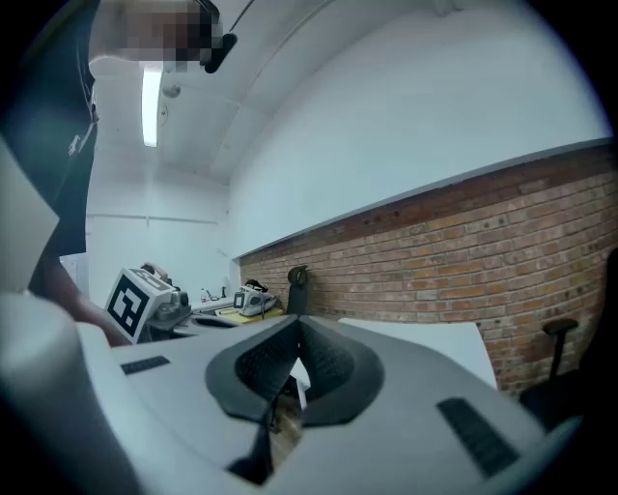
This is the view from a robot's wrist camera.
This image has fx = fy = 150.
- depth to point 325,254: 1.08 m
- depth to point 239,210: 1.98 m
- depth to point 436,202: 0.59 m
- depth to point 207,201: 2.18 m
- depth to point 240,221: 1.92 m
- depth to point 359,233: 0.90 m
